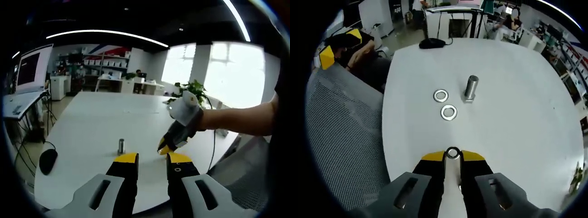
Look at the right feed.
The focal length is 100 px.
Looking through the camera, the spot at pixel column 439, row 111 is about twenty-one centimetres away.
Out of the spot at pixel column 512, row 77 and the spot at pixel column 521, row 147, the one further from the camera is the spot at pixel column 512, row 77.
The additional distance from the camera to the spot at pixel column 530, row 105, beyond the stud near column 471, row 88, is four centimetres.
The camera sees the spot at pixel column 522, row 126 at a depth of nineteen centimetres.
The spot at pixel column 437, row 112 lies at roughly twenty-one centimetres from the camera.
Relative to the camera, the spot at pixel column 503, row 156 sits at a depth of sixteen centimetres.
